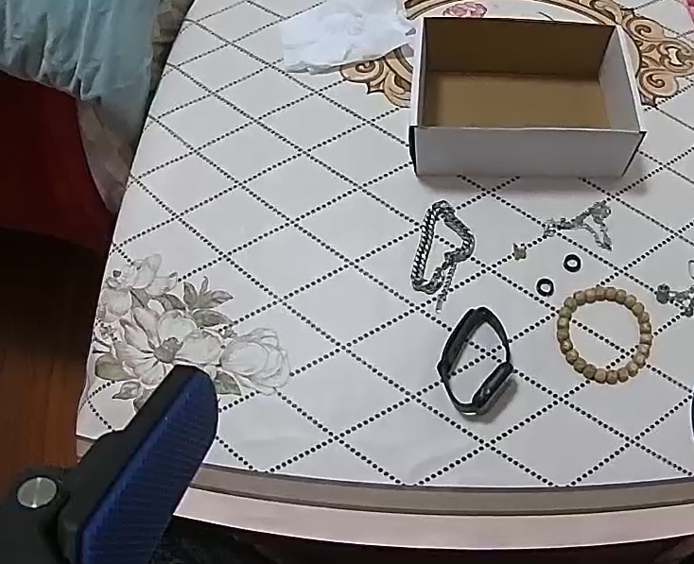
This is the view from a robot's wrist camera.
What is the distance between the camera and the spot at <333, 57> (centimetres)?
~53.1 centimetres

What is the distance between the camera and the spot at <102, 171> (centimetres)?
~62.2 centimetres

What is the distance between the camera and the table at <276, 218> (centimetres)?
~48.1 centimetres

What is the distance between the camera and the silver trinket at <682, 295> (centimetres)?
~40.6 centimetres

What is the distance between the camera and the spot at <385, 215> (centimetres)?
~46.8 centimetres

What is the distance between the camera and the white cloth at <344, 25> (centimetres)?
~54.1 centimetres

